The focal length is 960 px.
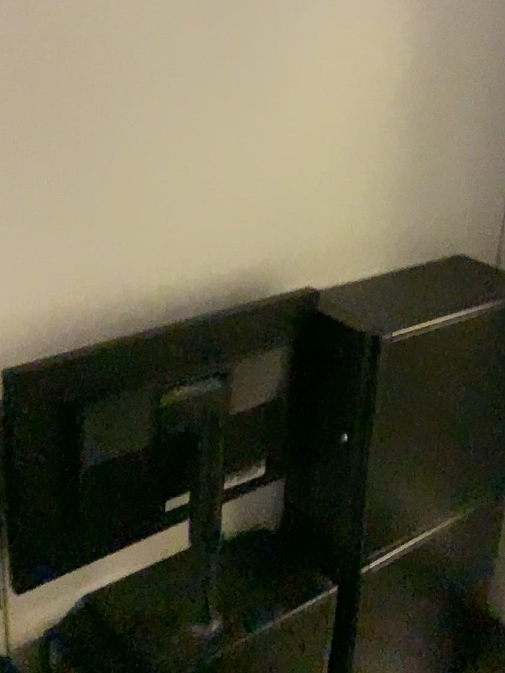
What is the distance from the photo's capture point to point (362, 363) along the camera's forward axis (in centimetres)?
161

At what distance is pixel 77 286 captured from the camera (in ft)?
4.65

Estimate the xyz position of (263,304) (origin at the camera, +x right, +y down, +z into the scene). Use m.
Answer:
(0.02, -0.06, 1.66)

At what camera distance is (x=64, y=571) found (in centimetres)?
165

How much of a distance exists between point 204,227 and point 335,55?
359 millimetres

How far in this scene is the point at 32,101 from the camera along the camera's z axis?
126 cm

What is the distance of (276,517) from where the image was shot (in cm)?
177

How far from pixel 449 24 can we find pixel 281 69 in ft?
1.29

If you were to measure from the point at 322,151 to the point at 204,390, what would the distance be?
46cm

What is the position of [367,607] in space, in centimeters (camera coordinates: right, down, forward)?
(22, 51, 184)

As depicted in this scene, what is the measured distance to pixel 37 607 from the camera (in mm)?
1628

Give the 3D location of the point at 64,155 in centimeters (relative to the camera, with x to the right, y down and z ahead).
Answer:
(-26, -25, 132)

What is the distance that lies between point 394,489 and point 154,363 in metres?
0.55

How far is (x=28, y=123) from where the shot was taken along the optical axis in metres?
1.27

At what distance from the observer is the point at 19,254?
1.33m

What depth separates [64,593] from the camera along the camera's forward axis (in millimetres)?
1656
